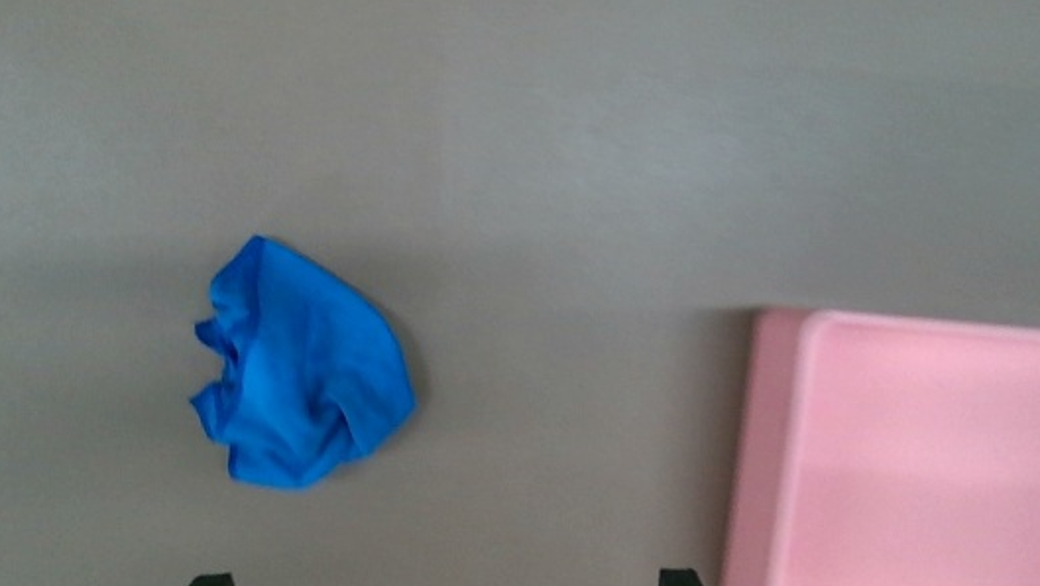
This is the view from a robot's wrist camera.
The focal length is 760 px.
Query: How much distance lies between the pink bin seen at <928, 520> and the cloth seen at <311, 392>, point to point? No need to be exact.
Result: 0.41 m.
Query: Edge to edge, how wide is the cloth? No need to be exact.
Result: 0.14 m.
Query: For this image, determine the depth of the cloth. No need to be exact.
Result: 0.45 m.
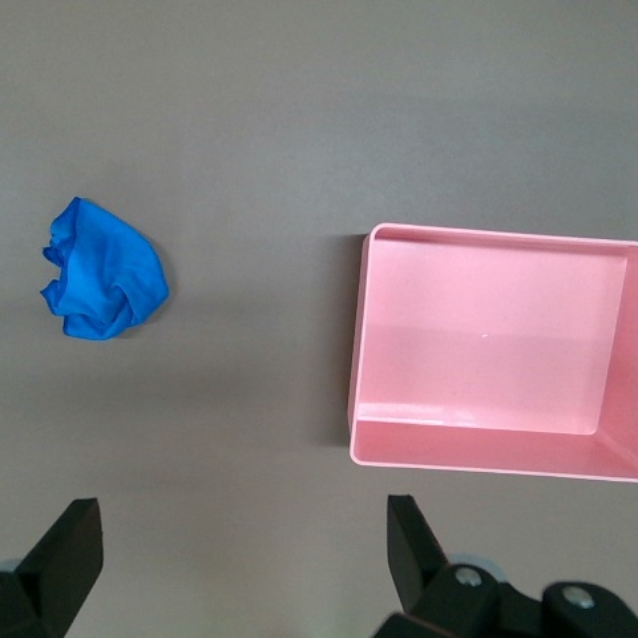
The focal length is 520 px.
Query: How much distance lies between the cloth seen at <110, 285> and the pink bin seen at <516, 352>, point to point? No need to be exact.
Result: 0.46 m.
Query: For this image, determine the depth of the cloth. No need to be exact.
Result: 0.55 m.
